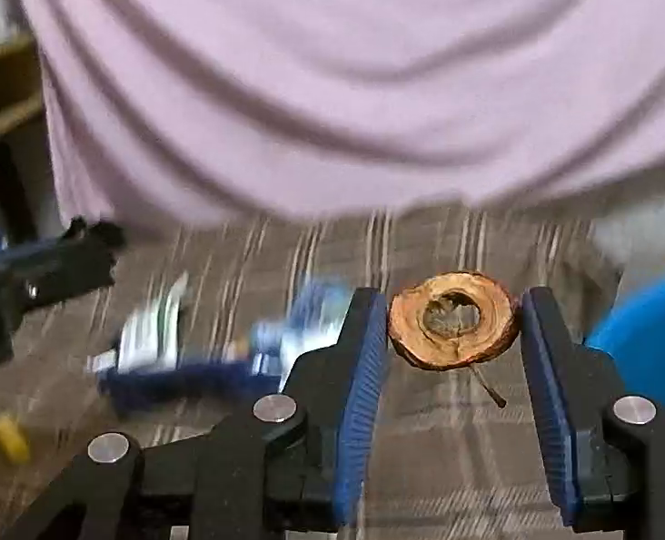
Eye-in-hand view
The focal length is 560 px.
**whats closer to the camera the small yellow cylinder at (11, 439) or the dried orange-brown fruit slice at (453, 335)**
The dried orange-brown fruit slice.

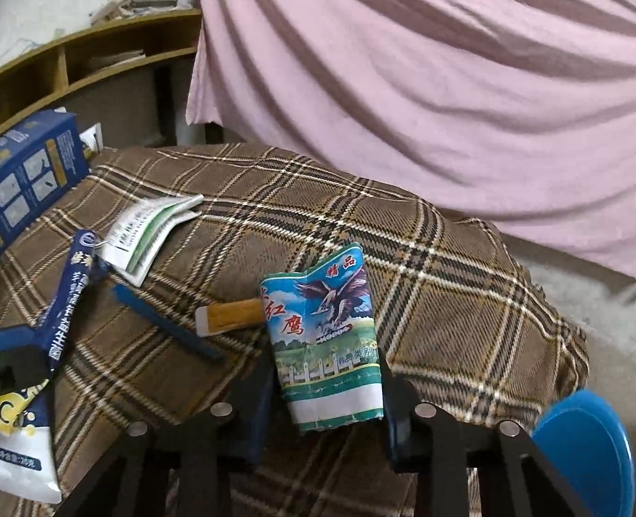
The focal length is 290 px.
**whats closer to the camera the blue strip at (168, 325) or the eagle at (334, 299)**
The eagle.

